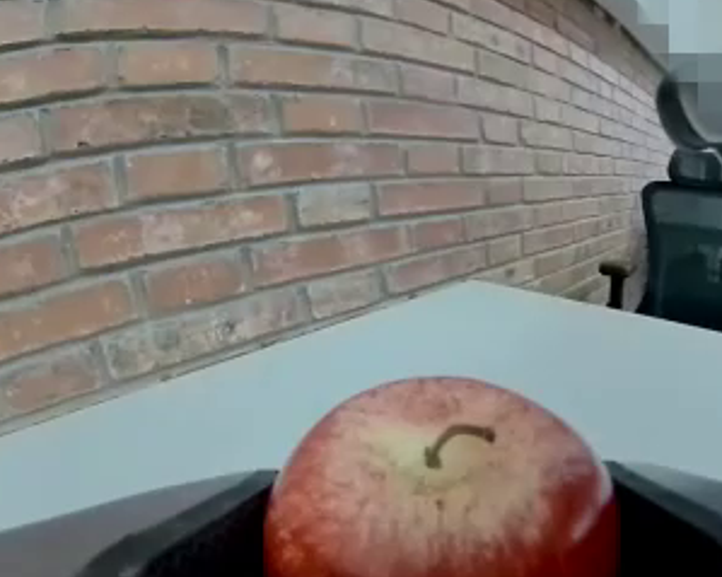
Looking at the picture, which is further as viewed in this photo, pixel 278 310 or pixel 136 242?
pixel 278 310

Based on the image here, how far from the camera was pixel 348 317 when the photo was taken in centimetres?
50.6

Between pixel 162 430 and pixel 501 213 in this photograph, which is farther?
pixel 501 213

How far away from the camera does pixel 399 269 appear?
54.2 cm

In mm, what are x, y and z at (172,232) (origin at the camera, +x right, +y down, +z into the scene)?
(-198, -58, 377)

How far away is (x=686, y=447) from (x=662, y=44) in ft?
4.734

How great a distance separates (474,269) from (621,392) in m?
0.406

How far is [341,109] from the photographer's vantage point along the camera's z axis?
0.454 m

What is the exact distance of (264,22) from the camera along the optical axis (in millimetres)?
382

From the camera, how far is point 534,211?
71.7 cm

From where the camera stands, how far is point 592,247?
2.993 feet

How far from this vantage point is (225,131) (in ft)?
1.276

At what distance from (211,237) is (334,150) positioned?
185 millimetres

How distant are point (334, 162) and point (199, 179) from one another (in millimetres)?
166

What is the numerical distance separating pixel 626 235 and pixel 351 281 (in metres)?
1.124

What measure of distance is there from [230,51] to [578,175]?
0.827m

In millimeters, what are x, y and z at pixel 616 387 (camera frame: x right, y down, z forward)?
(215, 86, 254)

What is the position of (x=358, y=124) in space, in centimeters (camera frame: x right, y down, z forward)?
(-0.9, -21.8, 47.0)

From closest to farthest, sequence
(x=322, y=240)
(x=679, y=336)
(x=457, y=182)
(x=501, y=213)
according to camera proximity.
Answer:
1. (x=679, y=336)
2. (x=322, y=240)
3. (x=457, y=182)
4. (x=501, y=213)

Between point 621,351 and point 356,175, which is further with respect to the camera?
point 356,175

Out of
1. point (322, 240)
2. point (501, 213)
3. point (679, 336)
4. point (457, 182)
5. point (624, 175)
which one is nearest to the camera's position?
point (679, 336)

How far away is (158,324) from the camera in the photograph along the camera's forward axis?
1.249 feet

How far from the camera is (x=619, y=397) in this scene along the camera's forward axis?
0.792ft
